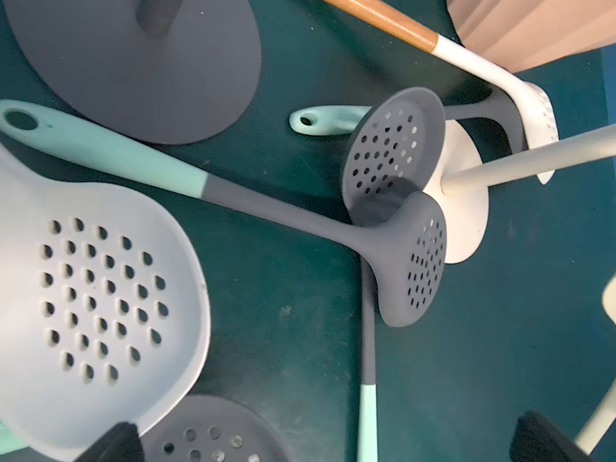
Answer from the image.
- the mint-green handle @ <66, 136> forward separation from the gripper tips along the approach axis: 0.113 meters
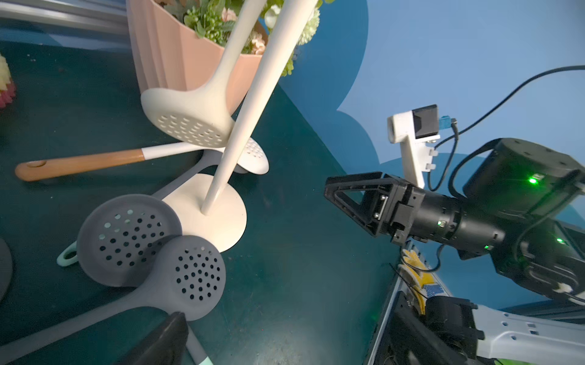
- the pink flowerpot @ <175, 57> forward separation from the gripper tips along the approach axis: 0.246 meters
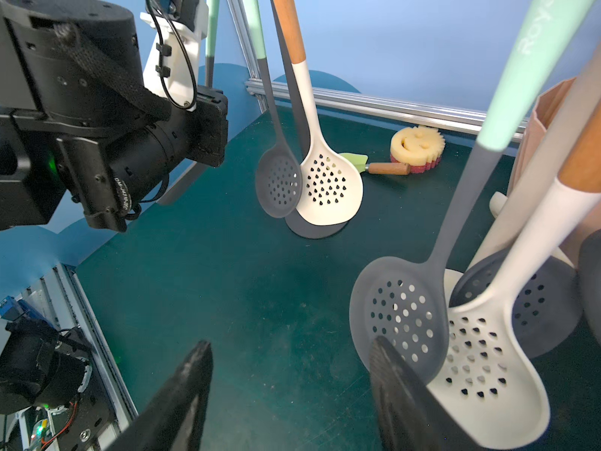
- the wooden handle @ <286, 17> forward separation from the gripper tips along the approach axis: 0.235 meters
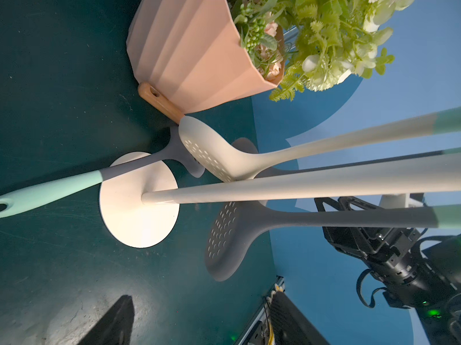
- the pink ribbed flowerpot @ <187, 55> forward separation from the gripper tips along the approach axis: 0.203 meters
